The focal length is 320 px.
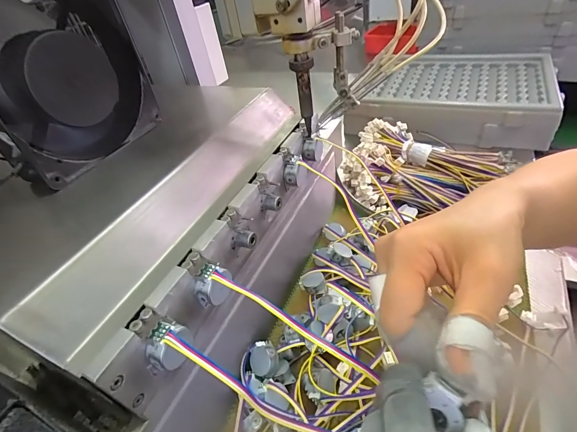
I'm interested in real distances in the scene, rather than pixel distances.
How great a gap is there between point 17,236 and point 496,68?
0.954 meters

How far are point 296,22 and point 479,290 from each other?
8.51 inches

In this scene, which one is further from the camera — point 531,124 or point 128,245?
point 531,124

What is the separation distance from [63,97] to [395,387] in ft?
0.920

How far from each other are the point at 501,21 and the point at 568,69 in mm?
201

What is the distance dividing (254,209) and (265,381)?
0.149 m

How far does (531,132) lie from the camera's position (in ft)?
1.979

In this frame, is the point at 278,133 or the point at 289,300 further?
the point at 289,300

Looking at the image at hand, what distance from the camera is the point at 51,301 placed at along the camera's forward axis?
17.3 centimetres

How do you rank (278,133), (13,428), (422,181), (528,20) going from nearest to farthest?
(13,428) < (278,133) < (422,181) < (528,20)

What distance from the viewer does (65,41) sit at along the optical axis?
0.748ft

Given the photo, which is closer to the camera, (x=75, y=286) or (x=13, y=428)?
(x=13, y=428)

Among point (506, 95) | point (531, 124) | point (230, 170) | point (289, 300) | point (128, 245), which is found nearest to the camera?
point (128, 245)

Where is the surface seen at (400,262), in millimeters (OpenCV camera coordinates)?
(55, 23, 159)

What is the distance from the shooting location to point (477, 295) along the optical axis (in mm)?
149

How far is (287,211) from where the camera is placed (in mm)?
319

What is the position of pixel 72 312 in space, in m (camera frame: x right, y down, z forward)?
(-0.119, 0.053, 0.176)

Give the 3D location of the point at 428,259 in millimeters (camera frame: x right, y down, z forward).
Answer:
(69, 22, 158)

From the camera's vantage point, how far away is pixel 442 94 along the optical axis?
0.704 metres

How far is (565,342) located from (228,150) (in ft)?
1.151

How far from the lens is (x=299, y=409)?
0.807 feet

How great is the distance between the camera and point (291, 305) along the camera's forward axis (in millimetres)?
363

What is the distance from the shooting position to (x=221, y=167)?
270 mm
